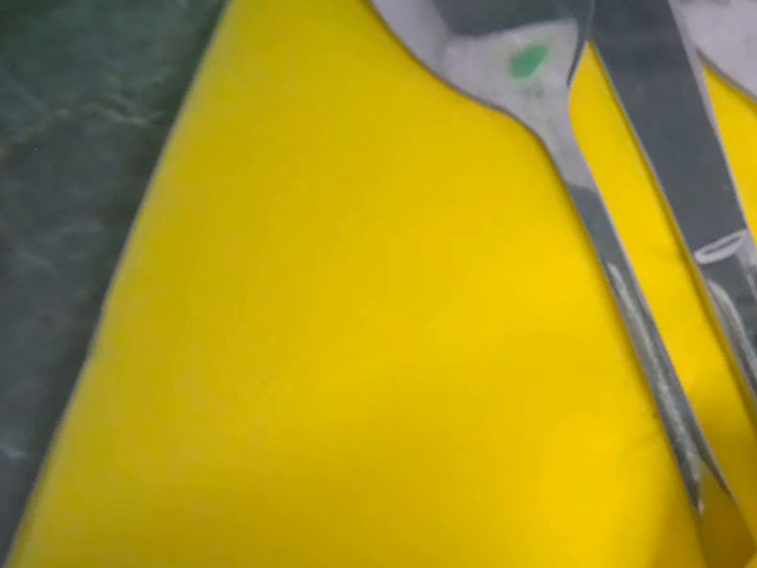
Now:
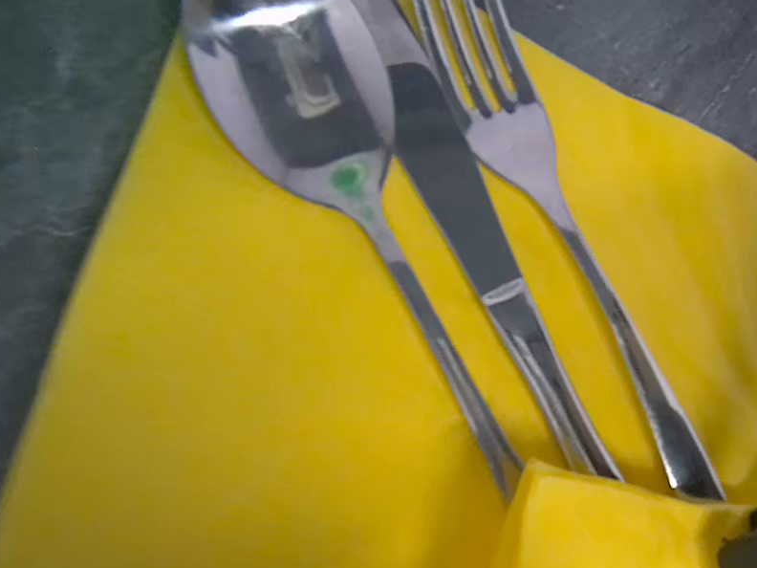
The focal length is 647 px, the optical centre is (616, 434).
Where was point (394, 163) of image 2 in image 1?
[587, 50]
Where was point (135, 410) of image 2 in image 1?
[216, 388]
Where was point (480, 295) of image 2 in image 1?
[690, 251]
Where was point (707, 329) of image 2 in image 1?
out of view
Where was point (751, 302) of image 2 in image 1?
out of view
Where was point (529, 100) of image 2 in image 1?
out of view
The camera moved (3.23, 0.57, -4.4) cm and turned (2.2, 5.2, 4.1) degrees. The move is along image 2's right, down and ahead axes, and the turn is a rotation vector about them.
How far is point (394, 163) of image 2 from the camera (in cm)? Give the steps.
Match in image 1: (587, 50)
Lens distortion: small, but non-square pixels can throw off triangulation
Estimated depth ~ 14.5 cm
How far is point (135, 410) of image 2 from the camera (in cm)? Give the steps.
Match in image 1: (216, 388)
Lens distortion: small
Corrected for the turn = (216, 388) rotated by (-2.2, -5.2, -4.1) degrees = (129, 443)
Shift in y = 443 - 410 = 33 px
Pixels from centre = 443 - 434 = 9 px
Depth = (focal length * move down - pixels from centre * move ahead) / shift = (647 * 0.57 - 9 * (-4.4)) / 33 = (368.79 - (-39.6)) / 33 = 408.39 / 33 = 12.4 cm
